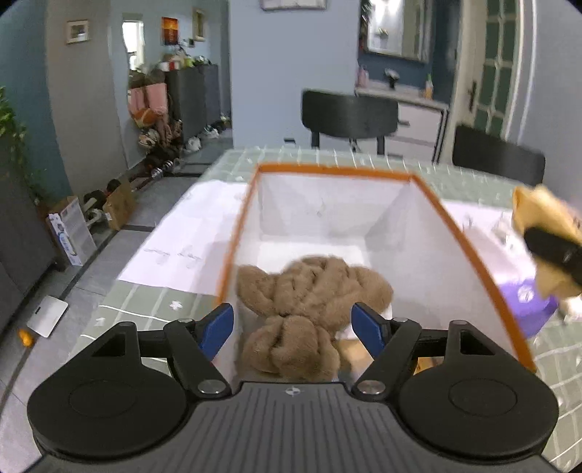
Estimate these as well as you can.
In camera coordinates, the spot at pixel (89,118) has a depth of 155 cm.
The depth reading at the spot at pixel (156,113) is 225 cm.
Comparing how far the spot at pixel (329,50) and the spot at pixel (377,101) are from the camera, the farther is the spot at pixel (329,50).
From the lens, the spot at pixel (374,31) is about 174 cm away.
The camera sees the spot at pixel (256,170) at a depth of 32 cm.
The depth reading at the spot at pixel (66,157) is 140 cm.
